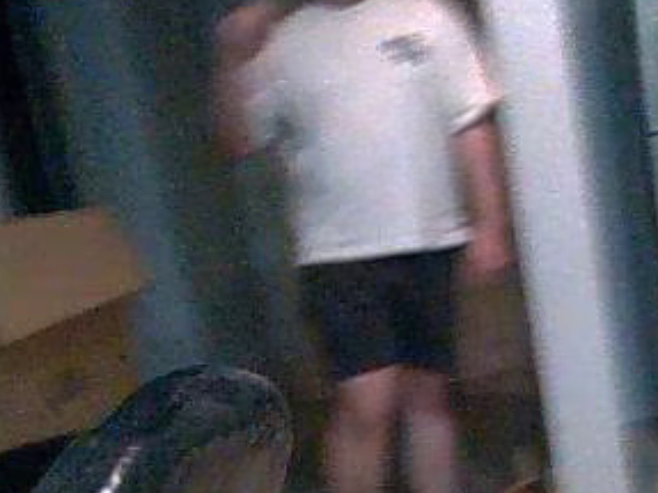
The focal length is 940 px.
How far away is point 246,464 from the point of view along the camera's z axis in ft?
0.30

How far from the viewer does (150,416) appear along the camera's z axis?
8.3cm

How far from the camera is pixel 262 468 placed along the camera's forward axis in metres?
0.10

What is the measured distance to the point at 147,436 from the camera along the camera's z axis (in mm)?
79

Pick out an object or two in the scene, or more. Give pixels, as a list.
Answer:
- white pillar [533,177]
- person [358,131]

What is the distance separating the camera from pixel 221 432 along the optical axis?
85 mm

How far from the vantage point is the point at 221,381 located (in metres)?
0.09
